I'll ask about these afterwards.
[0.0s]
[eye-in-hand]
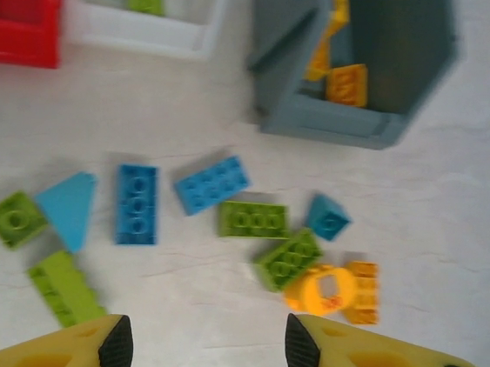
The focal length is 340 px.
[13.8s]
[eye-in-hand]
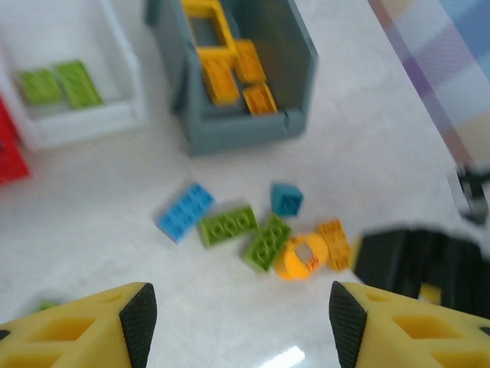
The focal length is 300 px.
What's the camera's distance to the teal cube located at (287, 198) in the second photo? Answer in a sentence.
The teal cube located at (287, 198) in the second photo lies at roughly 372 millimeters from the camera.
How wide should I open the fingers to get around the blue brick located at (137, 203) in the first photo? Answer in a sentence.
In reality, the blue brick located at (137, 203) in the first photo is 30 millimeters wide.
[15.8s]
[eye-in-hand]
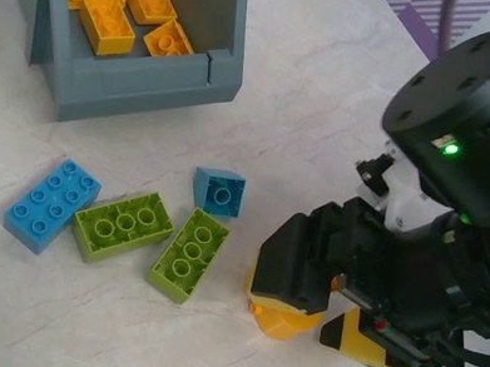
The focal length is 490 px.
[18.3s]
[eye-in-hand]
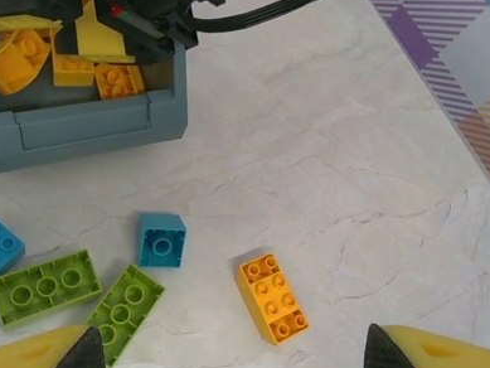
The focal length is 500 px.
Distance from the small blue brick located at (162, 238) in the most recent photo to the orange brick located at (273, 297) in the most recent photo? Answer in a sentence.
The direct distance between the orange brick located at (273, 297) in the most recent photo and the small blue brick located at (162, 238) in the most recent photo works out to 95 millimeters.
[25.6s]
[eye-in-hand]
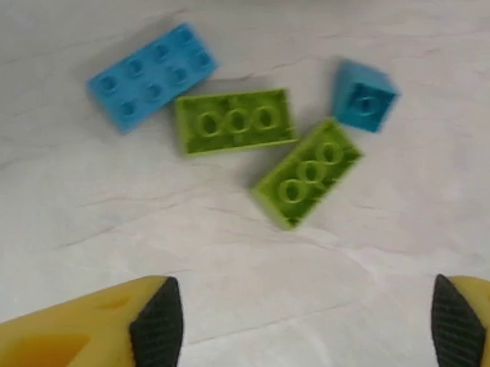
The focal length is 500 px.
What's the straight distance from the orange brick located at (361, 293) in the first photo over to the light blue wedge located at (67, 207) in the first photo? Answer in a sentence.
The distance from the orange brick located at (361, 293) in the first photo to the light blue wedge located at (67, 207) in the first photo is 289 millimeters.
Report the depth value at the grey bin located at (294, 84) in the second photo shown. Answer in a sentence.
The grey bin located at (294, 84) in the second photo shown has a depth from the camera of 368 millimeters.
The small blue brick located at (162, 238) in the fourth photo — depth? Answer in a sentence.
Looking through the camera, the small blue brick located at (162, 238) in the fourth photo is about 357 millimeters away.
